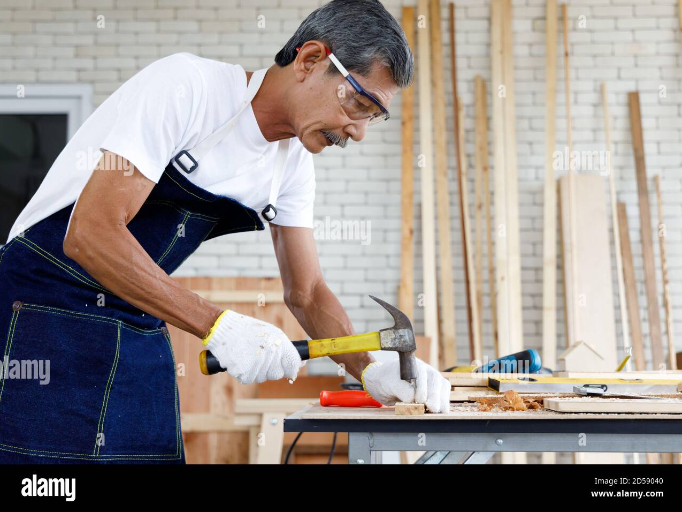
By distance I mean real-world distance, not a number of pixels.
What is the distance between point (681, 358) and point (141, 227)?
413cm

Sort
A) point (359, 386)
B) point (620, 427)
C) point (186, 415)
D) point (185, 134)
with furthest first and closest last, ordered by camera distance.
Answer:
point (186, 415) → point (359, 386) → point (185, 134) → point (620, 427)

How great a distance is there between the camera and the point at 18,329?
1.55 m

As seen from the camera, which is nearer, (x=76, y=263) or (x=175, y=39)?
(x=76, y=263)

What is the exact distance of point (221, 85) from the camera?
174cm

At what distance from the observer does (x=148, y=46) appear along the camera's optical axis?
519 cm

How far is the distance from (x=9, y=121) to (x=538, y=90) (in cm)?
401

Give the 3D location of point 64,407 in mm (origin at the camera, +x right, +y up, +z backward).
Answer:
(-616, -338, -1516)

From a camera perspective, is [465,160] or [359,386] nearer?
[359,386]

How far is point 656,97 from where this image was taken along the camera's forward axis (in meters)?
5.12

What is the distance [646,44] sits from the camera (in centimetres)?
516

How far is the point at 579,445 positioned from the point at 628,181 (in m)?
4.14

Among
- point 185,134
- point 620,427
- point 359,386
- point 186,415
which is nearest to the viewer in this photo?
point 620,427

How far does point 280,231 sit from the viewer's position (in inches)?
85.4

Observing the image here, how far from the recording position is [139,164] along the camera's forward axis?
4.80 ft

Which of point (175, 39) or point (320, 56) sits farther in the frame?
point (175, 39)

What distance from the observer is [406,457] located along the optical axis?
4.21 m

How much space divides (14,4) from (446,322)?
4046 millimetres

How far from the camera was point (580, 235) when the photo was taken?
4743 millimetres

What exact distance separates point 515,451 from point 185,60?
1.15 meters

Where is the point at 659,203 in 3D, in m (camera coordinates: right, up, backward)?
(2.29, 0.38, -4.89)

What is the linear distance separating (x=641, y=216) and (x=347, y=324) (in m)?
3.61

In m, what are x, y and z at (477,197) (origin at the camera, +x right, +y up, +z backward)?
(0.99, 0.42, -4.91)
